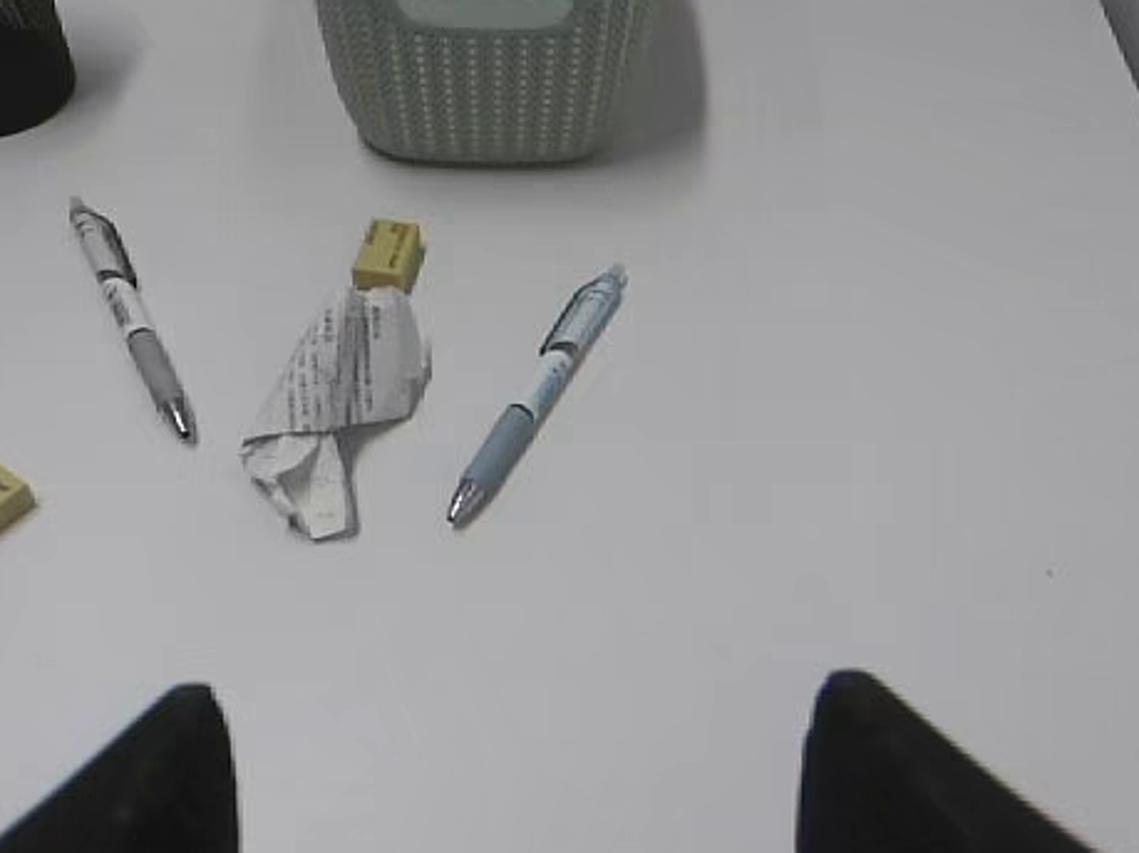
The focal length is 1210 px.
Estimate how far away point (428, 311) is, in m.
0.481
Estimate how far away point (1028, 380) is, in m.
0.462
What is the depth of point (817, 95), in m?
0.575
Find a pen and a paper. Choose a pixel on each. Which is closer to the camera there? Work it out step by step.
Pen: pixel (591, 308), depth: about 47.4 cm
Paper: pixel (361, 363), depth: about 43.0 cm
Comparison: 43.0 < 47.4
Closer to the camera: paper
